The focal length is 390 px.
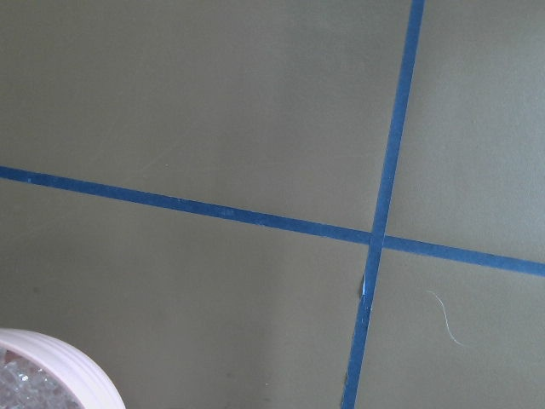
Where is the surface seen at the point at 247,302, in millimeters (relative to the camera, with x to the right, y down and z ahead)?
(-21, 80, 315)

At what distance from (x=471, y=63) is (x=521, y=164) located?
89mm

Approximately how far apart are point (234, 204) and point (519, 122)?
23.6cm

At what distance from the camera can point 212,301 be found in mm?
316

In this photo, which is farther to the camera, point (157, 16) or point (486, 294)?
point (157, 16)

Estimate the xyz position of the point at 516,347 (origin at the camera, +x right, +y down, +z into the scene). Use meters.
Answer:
(0.188, 0.112, 0.304)

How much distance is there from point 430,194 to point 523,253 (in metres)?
0.085

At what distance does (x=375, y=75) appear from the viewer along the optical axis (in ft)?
1.040

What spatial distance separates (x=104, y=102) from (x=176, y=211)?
0.109 meters

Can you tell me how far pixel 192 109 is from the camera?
0.322m

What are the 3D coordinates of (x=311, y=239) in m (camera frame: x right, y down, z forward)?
(0.030, 0.029, 0.314)

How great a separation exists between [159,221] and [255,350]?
0.128m

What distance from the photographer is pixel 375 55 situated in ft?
1.042

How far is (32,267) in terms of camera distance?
0.323 meters

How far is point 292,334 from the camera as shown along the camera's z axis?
0.312m

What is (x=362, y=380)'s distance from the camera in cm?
30.8

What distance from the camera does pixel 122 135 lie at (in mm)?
324

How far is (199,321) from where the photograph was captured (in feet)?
1.036

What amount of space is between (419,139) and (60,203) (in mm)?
297
